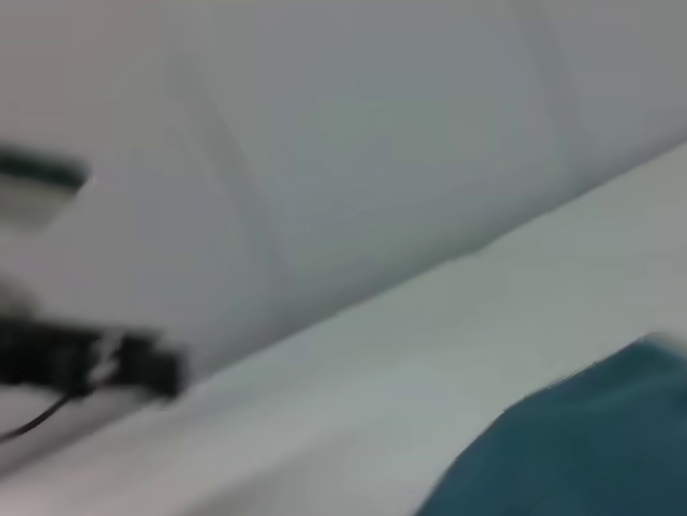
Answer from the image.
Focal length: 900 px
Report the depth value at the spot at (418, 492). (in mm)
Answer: About 501 mm
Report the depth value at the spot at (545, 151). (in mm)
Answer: About 1083 mm
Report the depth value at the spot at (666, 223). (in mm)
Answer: About 825 mm
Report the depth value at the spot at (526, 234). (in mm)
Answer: About 973 mm
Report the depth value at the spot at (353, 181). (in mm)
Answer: About 995 mm
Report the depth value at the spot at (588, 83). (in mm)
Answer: About 1103 mm
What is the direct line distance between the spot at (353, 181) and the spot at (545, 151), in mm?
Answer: About 251 mm
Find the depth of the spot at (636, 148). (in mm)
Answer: About 1131 mm
